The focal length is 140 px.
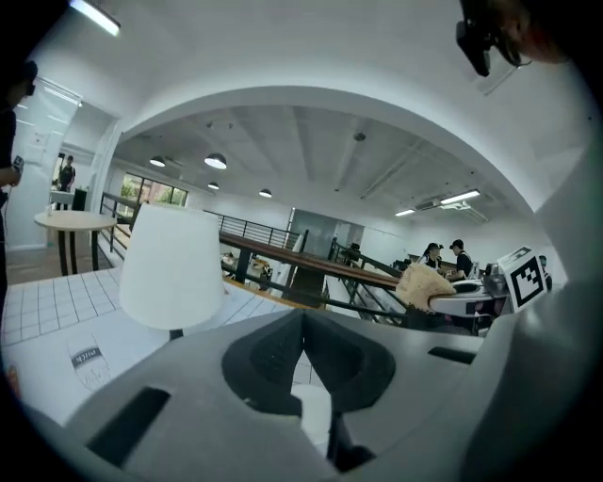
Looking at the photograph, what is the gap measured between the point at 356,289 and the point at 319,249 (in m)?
4.09

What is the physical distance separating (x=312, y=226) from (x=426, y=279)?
613.3cm

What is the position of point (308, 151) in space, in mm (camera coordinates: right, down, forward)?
(232, -2550, 3769)

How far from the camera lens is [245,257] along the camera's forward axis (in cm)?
85.4

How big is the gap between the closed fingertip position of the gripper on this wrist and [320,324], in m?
0.02

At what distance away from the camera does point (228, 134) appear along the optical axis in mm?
3307

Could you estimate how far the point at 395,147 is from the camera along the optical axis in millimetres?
2490

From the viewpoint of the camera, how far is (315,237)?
6.33 meters

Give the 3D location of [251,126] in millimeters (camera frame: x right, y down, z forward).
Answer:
(-1295, -2921, 3038)

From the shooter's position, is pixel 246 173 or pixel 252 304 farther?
pixel 246 173

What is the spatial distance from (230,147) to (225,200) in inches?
111.72

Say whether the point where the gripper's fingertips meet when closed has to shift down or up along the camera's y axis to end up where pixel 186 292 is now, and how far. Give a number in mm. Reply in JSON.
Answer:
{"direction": "down", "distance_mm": 32}

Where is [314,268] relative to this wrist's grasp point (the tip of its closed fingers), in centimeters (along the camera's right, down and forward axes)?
(7.0, 12.4, 68.9)

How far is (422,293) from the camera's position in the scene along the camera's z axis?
17.6 cm

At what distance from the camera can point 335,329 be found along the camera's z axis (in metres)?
0.07

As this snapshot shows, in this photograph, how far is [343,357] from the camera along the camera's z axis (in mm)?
63

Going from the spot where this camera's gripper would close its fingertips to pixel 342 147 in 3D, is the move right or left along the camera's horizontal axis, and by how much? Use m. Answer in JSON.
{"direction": "right", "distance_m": 1.062}

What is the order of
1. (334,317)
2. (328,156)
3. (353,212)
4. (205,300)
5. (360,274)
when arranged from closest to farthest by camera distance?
(334,317)
(205,300)
(360,274)
(328,156)
(353,212)

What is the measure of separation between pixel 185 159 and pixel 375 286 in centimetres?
649.0

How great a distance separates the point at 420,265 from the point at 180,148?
6526 mm

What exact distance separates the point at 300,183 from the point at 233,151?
2906mm

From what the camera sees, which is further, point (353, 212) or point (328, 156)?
point (353, 212)

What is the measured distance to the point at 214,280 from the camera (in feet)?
0.80

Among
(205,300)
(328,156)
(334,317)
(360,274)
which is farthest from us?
(328,156)

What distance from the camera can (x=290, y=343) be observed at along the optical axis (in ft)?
0.28

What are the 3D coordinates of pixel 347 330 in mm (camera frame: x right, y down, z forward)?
(25, 51, 67)

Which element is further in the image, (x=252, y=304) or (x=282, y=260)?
(x=282, y=260)
